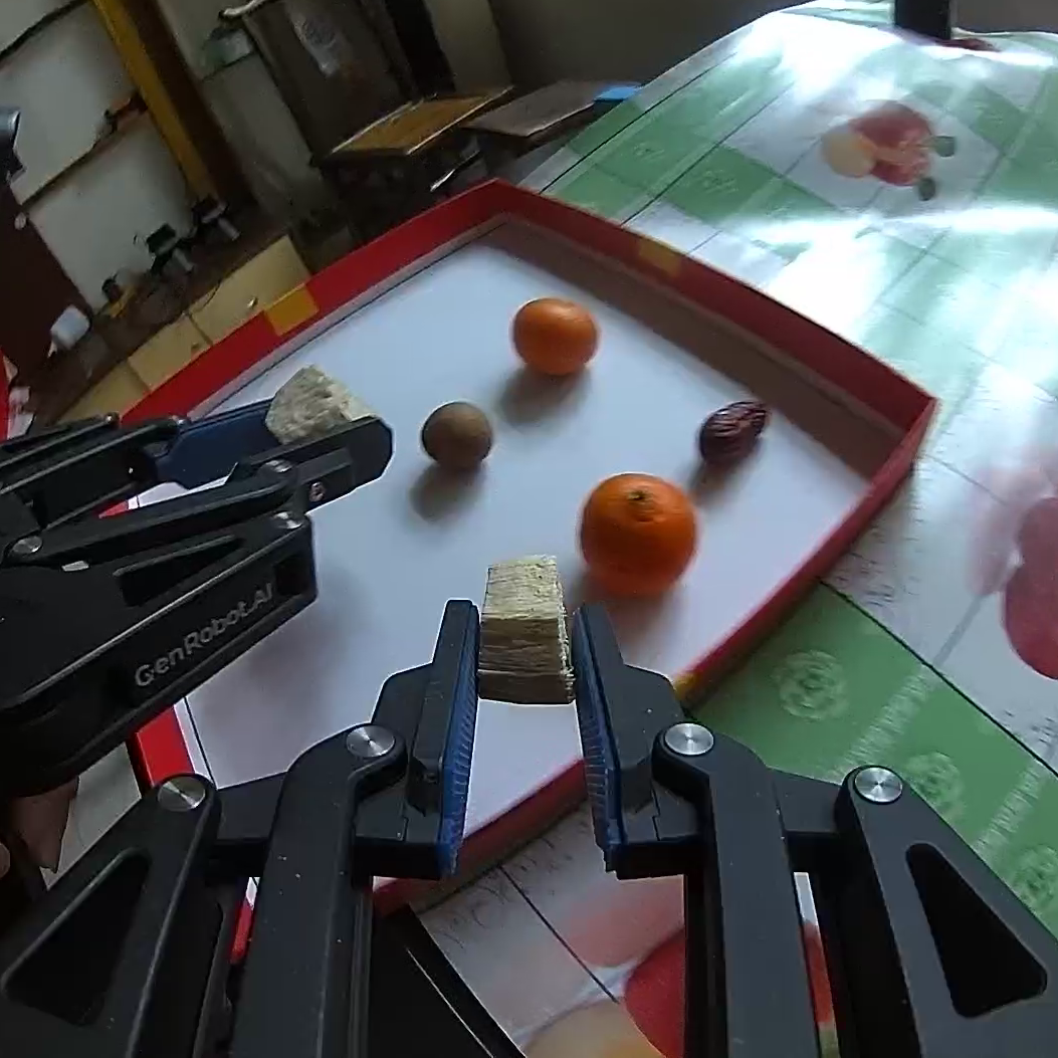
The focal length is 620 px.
To separate the brown round fruit at (455,434) from the dark red wrinkled date at (728,434) by inserting the gripper between them, on which side of the brown round fruit at (455,434) does it enter in the image, right or left? -> right
If the brown round fruit at (455,434) had been mistakenly moved to exactly where the dark red wrinkled date at (728,434) is, which way would it need to go back in the image, left or right? -> left
